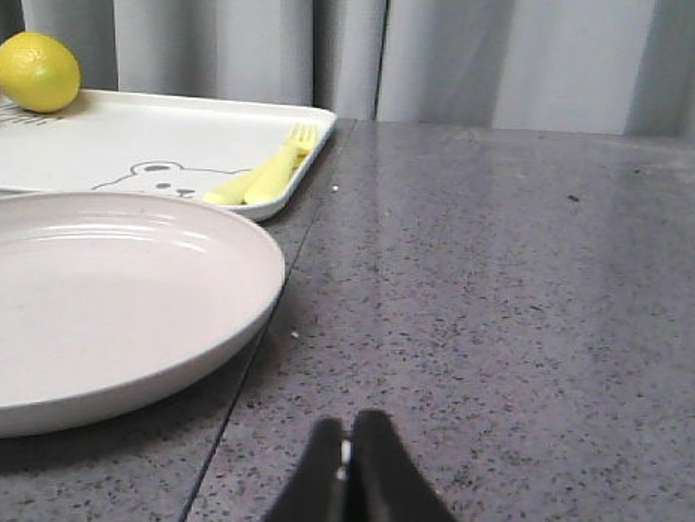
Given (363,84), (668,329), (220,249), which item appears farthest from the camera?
(363,84)

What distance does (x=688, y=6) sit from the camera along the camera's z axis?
2.118 ft

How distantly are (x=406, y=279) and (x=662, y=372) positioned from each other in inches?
5.01

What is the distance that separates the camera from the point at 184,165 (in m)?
0.53

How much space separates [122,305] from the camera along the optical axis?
13.12 inches

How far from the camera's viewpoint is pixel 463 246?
16.52 inches

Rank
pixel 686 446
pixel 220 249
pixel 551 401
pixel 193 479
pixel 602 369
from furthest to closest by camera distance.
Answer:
pixel 220 249, pixel 602 369, pixel 551 401, pixel 686 446, pixel 193 479

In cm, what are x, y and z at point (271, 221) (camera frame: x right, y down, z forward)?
(-4.6, -2.4, 44.6)

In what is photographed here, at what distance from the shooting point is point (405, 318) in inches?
13.30

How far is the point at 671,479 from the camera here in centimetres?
24.3

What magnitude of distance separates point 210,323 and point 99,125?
1.196 feet

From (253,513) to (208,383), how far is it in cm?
7.3

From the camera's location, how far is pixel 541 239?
0.43 meters

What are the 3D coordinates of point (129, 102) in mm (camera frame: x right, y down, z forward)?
(-199, -144, 676)

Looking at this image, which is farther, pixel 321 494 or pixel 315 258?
pixel 315 258

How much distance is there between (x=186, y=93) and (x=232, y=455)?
1.811 ft

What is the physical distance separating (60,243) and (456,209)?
24.0cm

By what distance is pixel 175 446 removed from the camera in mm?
249

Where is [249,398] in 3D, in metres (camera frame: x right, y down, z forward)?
(-0.037, 0.051, 0.275)

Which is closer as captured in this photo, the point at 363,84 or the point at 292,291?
the point at 292,291

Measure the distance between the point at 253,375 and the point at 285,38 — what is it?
1.512 feet

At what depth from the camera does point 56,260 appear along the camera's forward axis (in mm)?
372

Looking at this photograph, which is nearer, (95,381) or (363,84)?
(95,381)
